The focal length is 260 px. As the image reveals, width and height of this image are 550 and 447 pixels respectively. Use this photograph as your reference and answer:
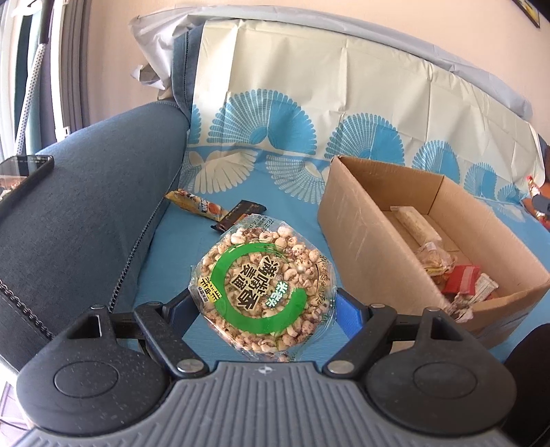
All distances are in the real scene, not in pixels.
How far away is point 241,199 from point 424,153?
0.611 metres

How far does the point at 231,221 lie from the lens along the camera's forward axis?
1.361ft

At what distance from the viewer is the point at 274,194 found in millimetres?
542

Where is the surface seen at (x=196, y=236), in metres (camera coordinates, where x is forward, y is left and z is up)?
(0.399, 0.114, -0.009)

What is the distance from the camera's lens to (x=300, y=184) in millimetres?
587

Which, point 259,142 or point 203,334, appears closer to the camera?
point 203,334

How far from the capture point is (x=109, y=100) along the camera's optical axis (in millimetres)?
726

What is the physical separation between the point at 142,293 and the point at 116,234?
90 millimetres

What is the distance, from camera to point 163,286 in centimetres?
30.8

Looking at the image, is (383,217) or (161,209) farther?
(161,209)

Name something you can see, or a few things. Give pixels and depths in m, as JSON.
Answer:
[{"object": "cardboard box", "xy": [364, 241], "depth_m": 0.294}, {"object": "wrapped snacks", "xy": [457, 279], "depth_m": 0.293}, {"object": "round puffed-grain snack pack", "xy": [265, 292], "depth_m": 0.125}, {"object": "blue patterned cover", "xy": [296, 179], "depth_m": 0.595}]

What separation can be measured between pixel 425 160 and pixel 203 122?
2.205ft

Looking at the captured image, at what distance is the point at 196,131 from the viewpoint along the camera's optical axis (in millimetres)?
566

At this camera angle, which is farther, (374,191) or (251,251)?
(374,191)

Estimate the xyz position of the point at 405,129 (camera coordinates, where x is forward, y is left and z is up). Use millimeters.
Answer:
(648, -416, 304)

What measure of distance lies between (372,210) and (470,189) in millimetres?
827

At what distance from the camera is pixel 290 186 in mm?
577

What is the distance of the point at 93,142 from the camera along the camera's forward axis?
0.267m
